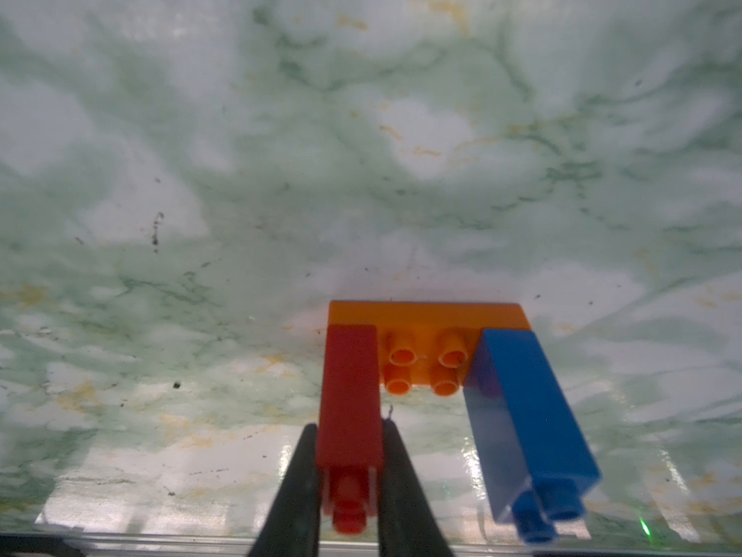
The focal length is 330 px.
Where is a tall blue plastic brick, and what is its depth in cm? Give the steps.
Pixel: (526, 398)
Opposite edges: (479, 453), (570, 410)
Apparent size = sqrt((570 - 479)^2 + (453 - 410)^2) = 101 px
Actual size: about 2.6 cm
Depth = focal length * actual size / apparent size = 330 * 2.6 / 101 = 8.5 cm
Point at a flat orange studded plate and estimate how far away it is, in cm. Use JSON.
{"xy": [424, 313], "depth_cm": 10.3}
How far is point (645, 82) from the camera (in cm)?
7.1
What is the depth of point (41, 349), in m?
0.130
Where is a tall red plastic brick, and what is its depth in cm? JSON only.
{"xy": [347, 385], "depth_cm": 8.5}
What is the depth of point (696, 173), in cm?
8.2
